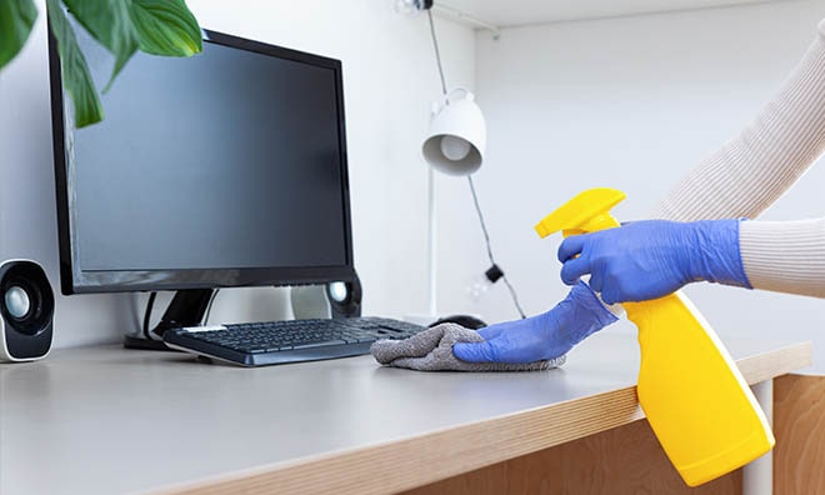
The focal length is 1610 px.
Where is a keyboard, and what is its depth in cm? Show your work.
Position in the image: (286, 339)
Opposite edges: (166, 344), (424, 329)
Size in pixels = √((424 − 166)² + (344 − 329)²) = 258 px
Physical size ≈ 32.1 cm
Depth = focal length × physical size / size in pixels = 1610 × 32.1 / 258 = 200.3 cm
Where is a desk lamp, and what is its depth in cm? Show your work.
Position in the image: (451, 158)
Opposite edges: (429, 313), (461, 88)
Size in pixels = √((461 − 429)² + (313 − 88)²) = 227 px
Physical size ≈ 39.3 cm
Depth = focal length × physical size / size in pixels = 1610 × 39.3 / 227 = 278.7 cm
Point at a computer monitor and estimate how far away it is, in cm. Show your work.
Position in the image: (205, 171)
Opposite edges: (58, 191), (345, 151)
Size in pixels = √((345 − 58)² + (191 − 151)²) = 290 px
Physical size ≈ 39.4 cm
Depth = focal length × physical size / size in pixels = 1610 × 39.4 / 290 = 218.7 cm
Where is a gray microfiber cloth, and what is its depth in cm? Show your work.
Position in the image: (443, 355)
Opposite edges: (370, 348), (563, 363)
Size in pixels = √((563 − 370)² + (363 − 348)²) = 194 px
Physical size ≈ 22.9 cm
Depth = focal length × physical size / size in pixels = 1610 × 22.9 / 194 = 190.0 cm
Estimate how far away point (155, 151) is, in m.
2.113
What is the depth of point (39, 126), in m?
2.134
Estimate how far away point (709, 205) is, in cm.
212.3
